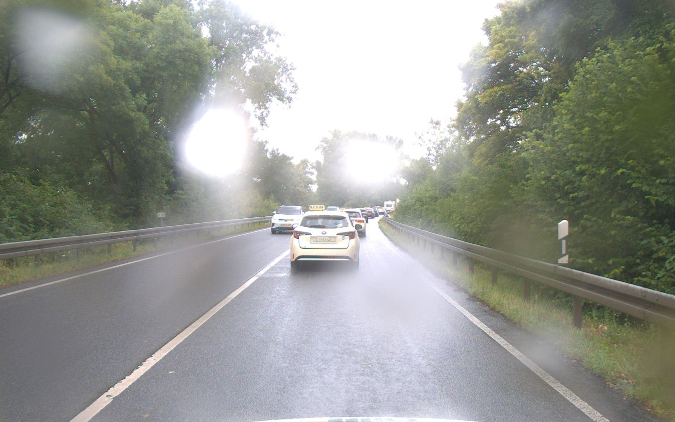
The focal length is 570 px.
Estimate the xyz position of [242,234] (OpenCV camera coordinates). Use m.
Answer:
(-5.45, 1.41, 30.89)

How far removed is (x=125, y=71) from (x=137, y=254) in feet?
24.4

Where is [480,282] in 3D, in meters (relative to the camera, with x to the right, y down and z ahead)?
(2.62, 1.37, 10.83)

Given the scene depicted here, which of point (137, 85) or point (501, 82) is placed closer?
point (501, 82)

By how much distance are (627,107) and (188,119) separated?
25769 mm

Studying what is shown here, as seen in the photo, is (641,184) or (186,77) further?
(186,77)

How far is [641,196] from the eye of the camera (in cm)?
877

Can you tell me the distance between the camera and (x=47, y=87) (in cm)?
2111

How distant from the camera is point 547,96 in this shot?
13737 millimetres

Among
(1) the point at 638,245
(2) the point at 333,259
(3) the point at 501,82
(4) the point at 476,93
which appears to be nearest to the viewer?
(1) the point at 638,245

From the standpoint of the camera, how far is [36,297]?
942cm

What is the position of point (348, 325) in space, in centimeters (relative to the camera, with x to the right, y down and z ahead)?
(7, 148, 743)

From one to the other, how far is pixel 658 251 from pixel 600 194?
1402 millimetres

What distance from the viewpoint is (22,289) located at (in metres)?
10.4

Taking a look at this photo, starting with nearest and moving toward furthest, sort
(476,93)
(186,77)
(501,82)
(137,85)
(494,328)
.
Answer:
(494,328), (501,82), (476,93), (137,85), (186,77)

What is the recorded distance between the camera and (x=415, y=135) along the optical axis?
2344 inches

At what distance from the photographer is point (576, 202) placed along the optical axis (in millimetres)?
9303

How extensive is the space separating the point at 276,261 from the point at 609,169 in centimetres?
987

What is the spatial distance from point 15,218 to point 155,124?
11306 millimetres

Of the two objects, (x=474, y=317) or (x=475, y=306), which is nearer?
(x=474, y=317)

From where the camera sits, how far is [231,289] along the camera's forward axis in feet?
34.8

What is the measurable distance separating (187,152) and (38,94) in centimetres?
1210

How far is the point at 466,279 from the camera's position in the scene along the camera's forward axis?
1138cm
